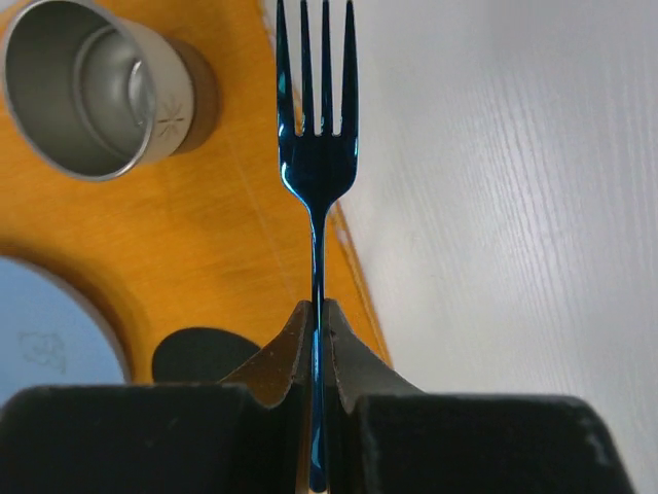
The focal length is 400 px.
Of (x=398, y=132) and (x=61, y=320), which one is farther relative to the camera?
(x=61, y=320)

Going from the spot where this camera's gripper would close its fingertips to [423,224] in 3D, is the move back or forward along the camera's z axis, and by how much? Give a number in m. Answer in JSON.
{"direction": "forward", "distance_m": 0.102}

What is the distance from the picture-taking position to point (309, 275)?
0.900 feet

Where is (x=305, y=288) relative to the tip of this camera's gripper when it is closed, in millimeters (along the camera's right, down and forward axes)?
(-12, 6, 129)

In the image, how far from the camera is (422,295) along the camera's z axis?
0.267 metres

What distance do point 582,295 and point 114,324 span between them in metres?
0.338

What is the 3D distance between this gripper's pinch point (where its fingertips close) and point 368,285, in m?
0.126

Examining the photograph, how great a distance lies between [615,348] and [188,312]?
0.964ft

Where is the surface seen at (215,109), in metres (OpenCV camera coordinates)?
(-0.069, -0.085, 0.243)

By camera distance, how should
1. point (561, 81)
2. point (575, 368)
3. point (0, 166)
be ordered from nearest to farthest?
point (561, 81)
point (575, 368)
point (0, 166)

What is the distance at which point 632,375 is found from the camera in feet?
0.850

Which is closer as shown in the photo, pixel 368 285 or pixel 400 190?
pixel 400 190

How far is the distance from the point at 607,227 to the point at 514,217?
0.171 feet

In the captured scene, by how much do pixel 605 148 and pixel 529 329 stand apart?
11.8cm

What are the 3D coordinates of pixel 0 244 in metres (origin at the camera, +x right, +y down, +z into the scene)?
(-0.259, -0.005, 0.314)

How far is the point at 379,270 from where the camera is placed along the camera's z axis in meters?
0.266

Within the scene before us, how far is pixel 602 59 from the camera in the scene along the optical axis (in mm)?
206

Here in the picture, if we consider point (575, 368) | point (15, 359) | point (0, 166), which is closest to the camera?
point (575, 368)

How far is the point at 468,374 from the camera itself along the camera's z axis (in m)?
0.280

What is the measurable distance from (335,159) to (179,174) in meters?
0.172

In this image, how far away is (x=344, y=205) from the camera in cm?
25.6

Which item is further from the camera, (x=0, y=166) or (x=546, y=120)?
(x=0, y=166)

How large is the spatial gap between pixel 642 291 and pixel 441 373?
0.133 metres

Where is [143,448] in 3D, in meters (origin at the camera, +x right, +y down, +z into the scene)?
(-0.014, 0.015, 0.031)

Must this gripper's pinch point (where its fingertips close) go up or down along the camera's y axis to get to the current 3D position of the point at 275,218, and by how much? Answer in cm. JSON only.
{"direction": "up", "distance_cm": 4.1}

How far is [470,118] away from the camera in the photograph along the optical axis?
226 millimetres

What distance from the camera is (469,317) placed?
266 mm
